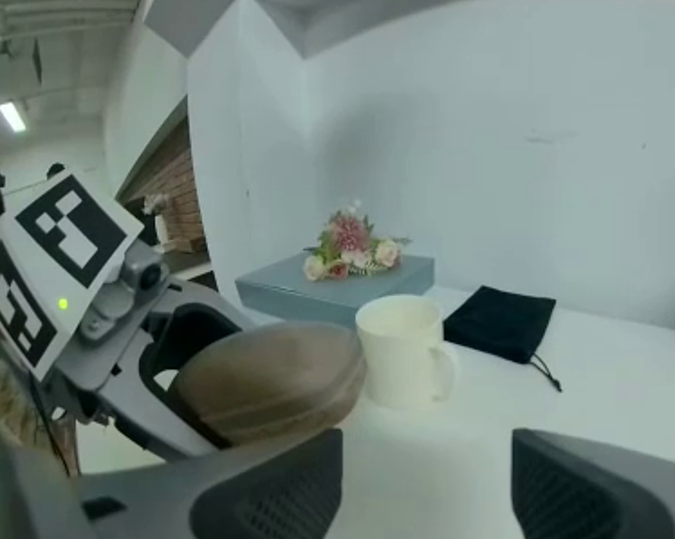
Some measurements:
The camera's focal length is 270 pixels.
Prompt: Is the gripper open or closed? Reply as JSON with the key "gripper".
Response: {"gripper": "open"}

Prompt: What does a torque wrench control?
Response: How tightly a fastener is turned

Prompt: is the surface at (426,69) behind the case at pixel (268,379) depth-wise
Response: yes

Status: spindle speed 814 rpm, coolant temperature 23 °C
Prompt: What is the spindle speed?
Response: 814 rpm

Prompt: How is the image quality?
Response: The image is somewhat soft and low-resolution, but evenly lit.

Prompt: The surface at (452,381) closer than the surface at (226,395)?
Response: no

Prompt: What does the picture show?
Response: A gripper's view of a white surface with a pale mug, a black drawstring pouch, a brown rounded object and a grey-blue box with pink and cream flowers, with another robotic device bearing black-and-white markers on the left.

